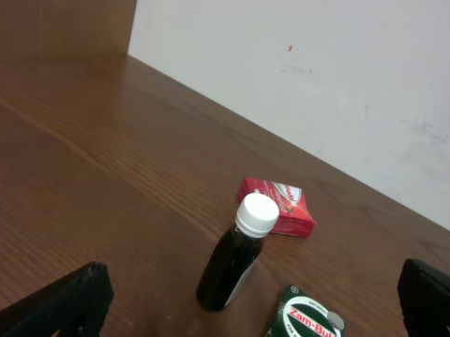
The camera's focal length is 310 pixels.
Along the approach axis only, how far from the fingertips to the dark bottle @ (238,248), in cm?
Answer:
Something like 10.8 cm.
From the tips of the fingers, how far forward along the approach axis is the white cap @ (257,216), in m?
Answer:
0.110 m from the fingertips.
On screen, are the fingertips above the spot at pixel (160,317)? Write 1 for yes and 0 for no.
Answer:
1.
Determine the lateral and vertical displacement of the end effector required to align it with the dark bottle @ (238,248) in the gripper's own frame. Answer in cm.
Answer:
The sideways and vertical offset from the gripper's axis to the dark bottle @ (238,248) is 0.6 cm to the left and 8.2 cm down.
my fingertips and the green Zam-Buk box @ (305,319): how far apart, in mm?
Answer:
That's about 200 mm.
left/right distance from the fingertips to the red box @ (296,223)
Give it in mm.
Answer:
60 mm to the right, approximately.
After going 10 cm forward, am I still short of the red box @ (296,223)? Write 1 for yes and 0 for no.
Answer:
1
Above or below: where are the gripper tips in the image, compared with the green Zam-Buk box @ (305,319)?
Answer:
In the image, the gripper tips are above the green Zam-Buk box @ (305,319).
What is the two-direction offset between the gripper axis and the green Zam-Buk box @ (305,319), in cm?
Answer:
Go 5.0 cm to the right and 16.1 cm down.
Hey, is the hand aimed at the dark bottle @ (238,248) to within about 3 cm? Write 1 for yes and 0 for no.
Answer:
0
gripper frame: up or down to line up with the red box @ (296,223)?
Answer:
For pointing at the red box @ (296,223), the required vertical shift in the end effector's frame is down.
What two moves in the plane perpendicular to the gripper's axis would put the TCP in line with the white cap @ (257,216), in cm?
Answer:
In the gripper frame, pointing the fingers straight at the white cap @ (257,216) calls for a shift of 0.7 cm to the right and 5.4 cm down.
